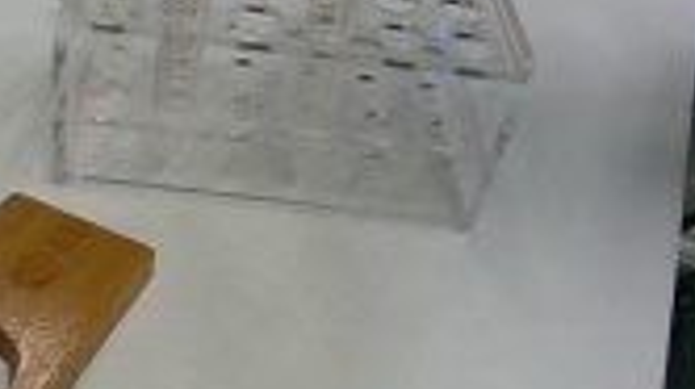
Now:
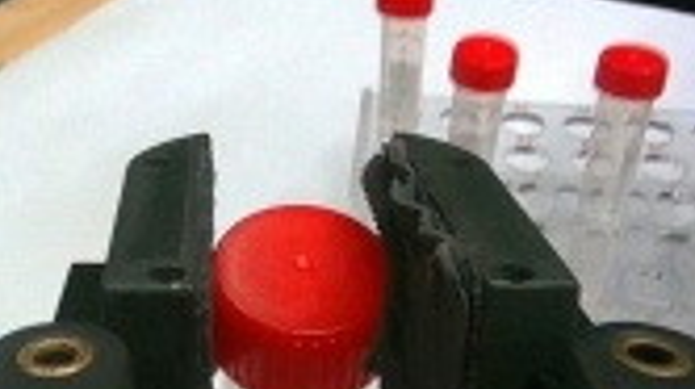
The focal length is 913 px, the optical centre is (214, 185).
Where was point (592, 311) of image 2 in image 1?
[315, 148]
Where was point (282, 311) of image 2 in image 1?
moved
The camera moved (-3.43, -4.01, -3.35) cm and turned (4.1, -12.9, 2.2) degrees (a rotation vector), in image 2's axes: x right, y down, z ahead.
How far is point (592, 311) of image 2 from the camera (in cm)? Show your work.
Match in image 1: (315, 148)
Lens distortion: small
With the camera's turn undone = (315, 148) rotated by (-4.1, 12.9, -2.2) degrees = (532, 205)
Shift in y = 205 − 311 = -106 px
Pixels from centre = 205 − 185 = 20 px
Depth = (focal length × move down − pixels from centre × move ahead) ÷ shift = (913 × (-4.01) − 20 × (-3.35)) ÷ (-106) = (-3661.13 − (-67)) ÷ (-106) = -3594.13 ÷ (-106) = 33.9 cm
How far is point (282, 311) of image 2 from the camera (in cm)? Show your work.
Match in image 1: it moved, so can't triangulate
Depth ≈ 8.7 cm
